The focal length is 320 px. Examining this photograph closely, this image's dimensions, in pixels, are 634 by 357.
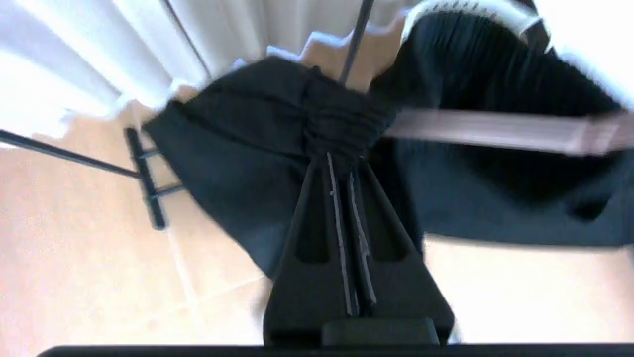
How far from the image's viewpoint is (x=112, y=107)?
1.194 m

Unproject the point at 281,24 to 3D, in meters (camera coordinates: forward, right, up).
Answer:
(1.067, -0.111, 0.513)

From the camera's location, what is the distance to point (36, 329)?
1087mm

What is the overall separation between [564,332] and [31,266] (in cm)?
194.7

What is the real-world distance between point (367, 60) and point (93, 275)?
1.322m

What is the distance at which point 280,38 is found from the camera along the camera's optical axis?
1.153m

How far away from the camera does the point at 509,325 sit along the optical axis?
1172 millimetres

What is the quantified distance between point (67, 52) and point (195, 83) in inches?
16.59

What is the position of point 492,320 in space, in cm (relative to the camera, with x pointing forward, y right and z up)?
(117.3, 65.4, -52.6)

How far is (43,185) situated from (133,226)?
1.260 ft

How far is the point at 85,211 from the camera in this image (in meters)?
1.180

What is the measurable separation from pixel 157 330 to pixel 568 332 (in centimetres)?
148.5

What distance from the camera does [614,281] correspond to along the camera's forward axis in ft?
3.987

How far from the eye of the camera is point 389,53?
4.412ft

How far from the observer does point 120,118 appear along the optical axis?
1253 mm

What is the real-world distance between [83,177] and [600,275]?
2009 mm

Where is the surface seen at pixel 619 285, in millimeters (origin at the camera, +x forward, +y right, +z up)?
(1213, 1158, -408)

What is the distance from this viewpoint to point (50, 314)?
1099mm
